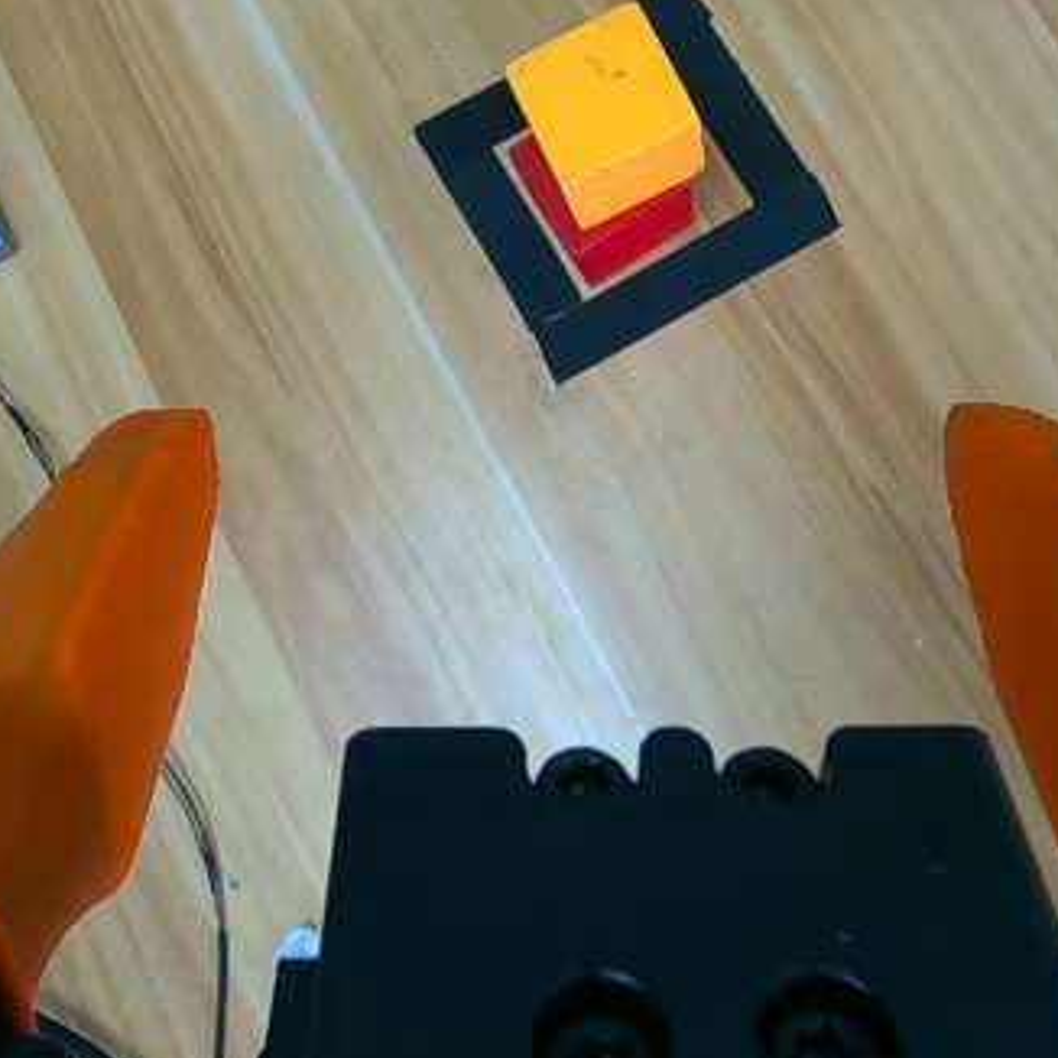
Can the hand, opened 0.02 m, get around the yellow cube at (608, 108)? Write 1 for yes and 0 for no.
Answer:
0
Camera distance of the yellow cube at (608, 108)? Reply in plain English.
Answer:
Along the camera's viewing axis, the yellow cube at (608, 108) is 0.335 m out.
